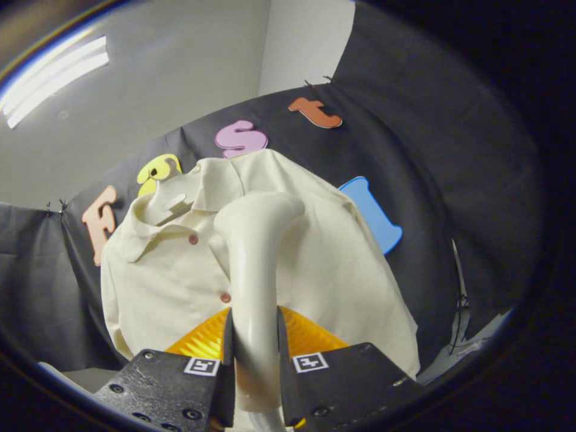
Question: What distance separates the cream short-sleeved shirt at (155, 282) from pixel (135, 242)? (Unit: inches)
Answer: 3.0 in

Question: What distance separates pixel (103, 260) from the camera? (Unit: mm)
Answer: 225 mm

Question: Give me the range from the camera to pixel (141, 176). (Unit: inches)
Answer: 24.4 in

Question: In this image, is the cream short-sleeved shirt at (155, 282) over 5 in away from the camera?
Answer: yep

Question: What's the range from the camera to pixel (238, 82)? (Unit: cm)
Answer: 167.7 cm

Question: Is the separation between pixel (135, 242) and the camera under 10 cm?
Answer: nope

